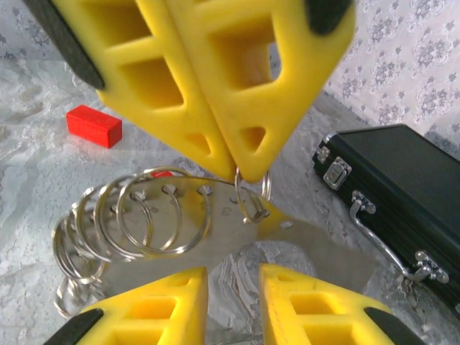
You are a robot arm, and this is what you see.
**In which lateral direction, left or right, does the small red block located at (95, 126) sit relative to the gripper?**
Left.

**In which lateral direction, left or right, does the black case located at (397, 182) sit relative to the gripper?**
Right.

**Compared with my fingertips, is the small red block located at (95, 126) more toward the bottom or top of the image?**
Top.

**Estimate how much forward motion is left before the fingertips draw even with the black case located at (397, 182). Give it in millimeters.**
221 mm.

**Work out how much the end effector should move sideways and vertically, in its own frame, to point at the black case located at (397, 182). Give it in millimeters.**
Right: 195 mm / down: 78 mm.

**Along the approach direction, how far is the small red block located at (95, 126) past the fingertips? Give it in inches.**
10 in.

